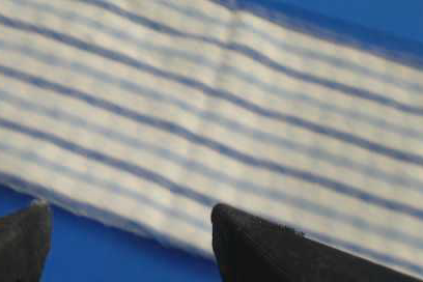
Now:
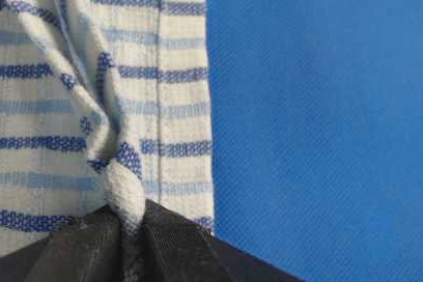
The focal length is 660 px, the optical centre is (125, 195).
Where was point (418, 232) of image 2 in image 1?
out of view
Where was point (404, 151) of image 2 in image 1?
out of view
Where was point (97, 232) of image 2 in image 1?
on the gripper
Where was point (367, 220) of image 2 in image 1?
out of view
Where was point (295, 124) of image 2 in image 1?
out of view
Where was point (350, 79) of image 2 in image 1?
out of view
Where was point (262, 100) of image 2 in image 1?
out of view
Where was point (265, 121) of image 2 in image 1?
out of view
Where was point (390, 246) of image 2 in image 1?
out of view
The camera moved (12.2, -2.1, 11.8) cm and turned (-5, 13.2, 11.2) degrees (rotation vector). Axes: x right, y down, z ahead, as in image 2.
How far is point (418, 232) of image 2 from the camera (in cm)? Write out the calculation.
In image 1: out of view, so can't triangulate
Depth ≈ 22.9 cm
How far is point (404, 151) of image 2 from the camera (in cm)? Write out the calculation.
In image 1: out of view, so can't triangulate
Depth ≈ 24.0 cm
